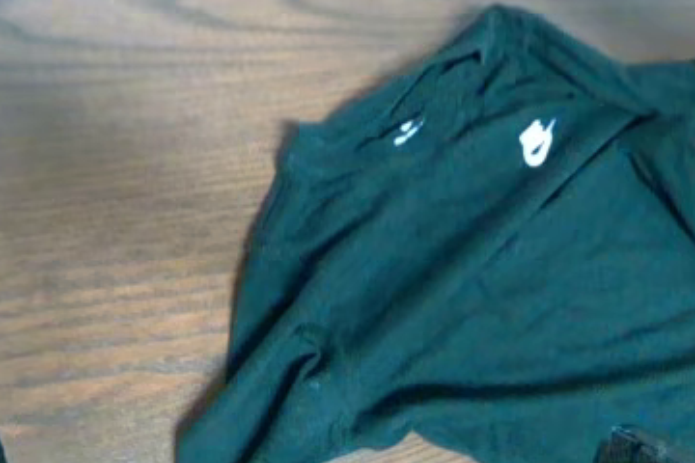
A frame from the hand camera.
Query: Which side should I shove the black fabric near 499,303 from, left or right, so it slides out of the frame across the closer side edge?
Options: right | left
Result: left
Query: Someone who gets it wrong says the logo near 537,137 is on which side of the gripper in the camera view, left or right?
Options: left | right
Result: left
